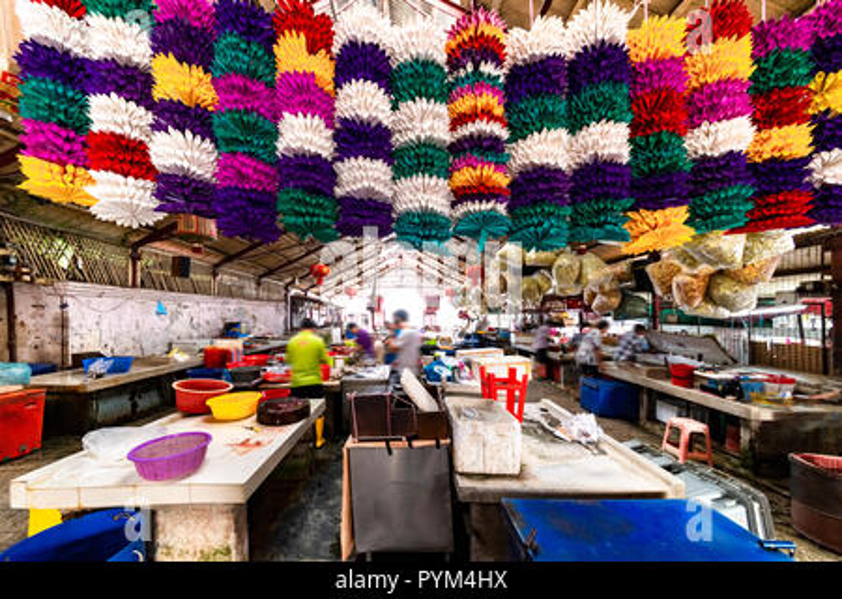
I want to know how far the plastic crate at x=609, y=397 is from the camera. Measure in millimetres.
4046mm
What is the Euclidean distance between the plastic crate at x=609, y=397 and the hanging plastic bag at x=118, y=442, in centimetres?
417cm
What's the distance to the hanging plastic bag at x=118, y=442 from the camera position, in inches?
52in
